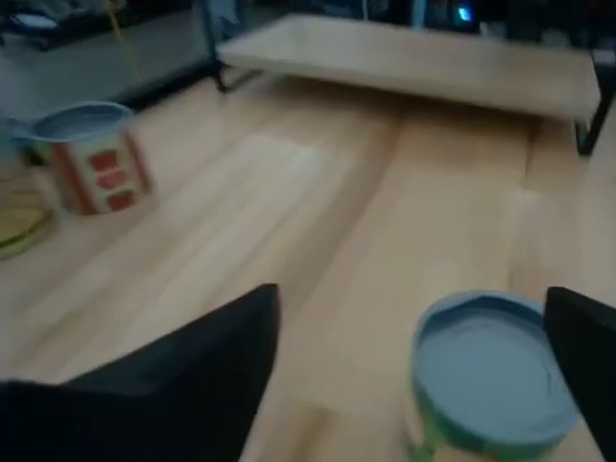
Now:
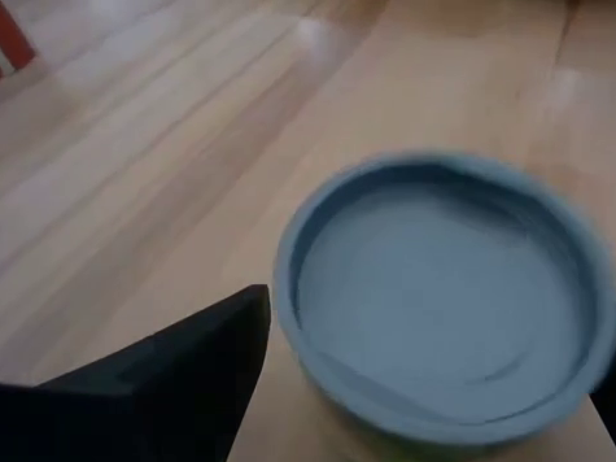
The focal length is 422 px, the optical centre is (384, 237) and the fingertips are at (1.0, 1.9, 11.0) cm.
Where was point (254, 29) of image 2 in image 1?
[305, 166]
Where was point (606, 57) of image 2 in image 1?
[558, 184]
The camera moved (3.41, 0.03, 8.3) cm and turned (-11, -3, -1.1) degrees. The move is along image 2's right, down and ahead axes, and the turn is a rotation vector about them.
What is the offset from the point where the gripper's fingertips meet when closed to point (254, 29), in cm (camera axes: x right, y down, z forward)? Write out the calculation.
In image 1: (305, 166)
Lens distortion: small
With the camera's turn undone = (305, 166) rotated by (11, 3, 1.1) degrees = (326, 78)
Parallax in x = 326 − 254 = 72 px
Pixels from centre = 326 − 384 = -58 px
Depth = (focal length × move right − pixels from centre × move ahead) / parallax = (422 × 3.41 − (-58) × 8.3) / 72 = (1439.02 − (-481.4)) / 72 = 1920.42 / 72 = 26.7 cm
Right of the camera ≈ -8.3 cm
Down from the camera ≈ -13.3 cm
From the fingertips = (right, down, depth) − fingertips = (-8.3, -13.3, 26.7) − (1.0, 1.9, 11.0) = (-9.3, -15.2, 15.7) cm
Would the fingertips close on that exact spot? no
